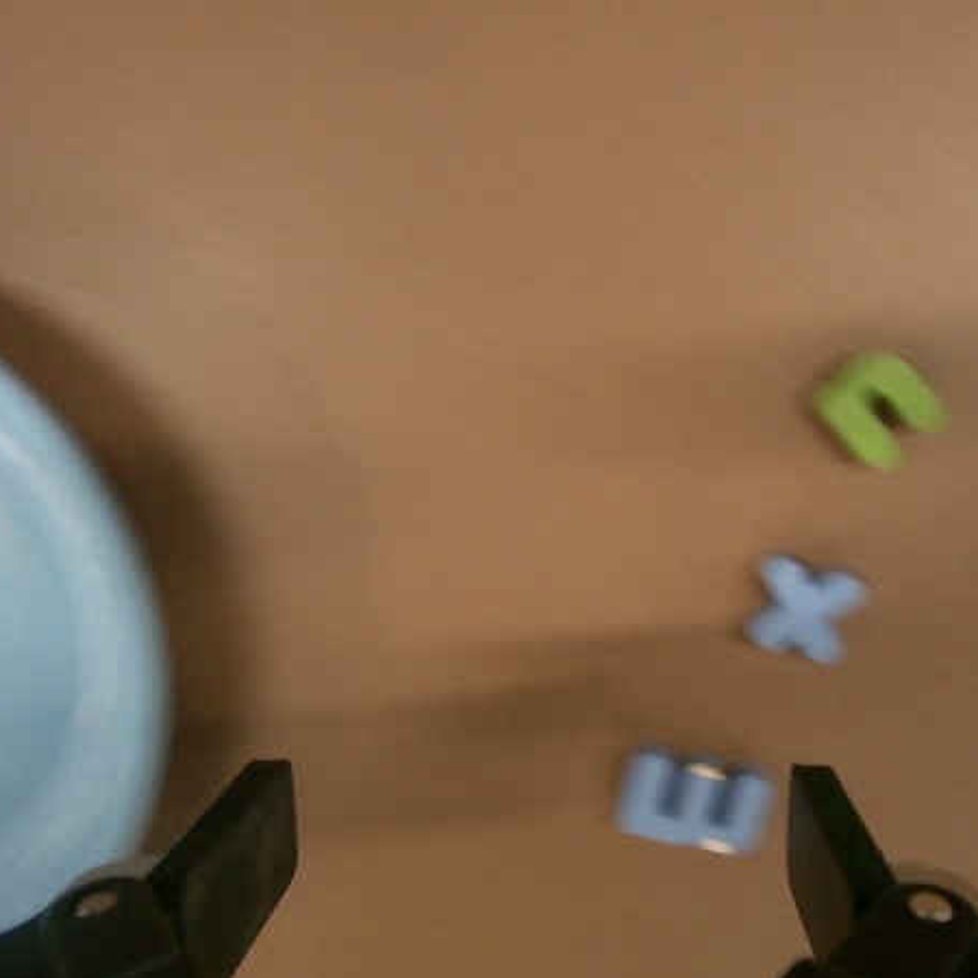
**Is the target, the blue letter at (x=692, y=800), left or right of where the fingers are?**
right

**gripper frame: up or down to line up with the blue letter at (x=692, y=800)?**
down

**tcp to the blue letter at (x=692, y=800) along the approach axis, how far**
0.059 meters

